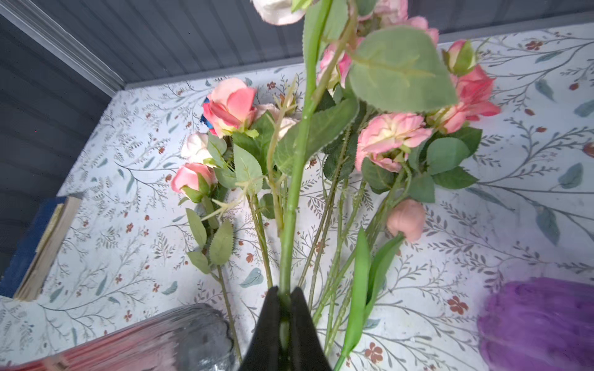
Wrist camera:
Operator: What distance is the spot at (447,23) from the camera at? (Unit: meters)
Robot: 0.329 meters
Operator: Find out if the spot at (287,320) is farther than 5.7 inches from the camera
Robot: no
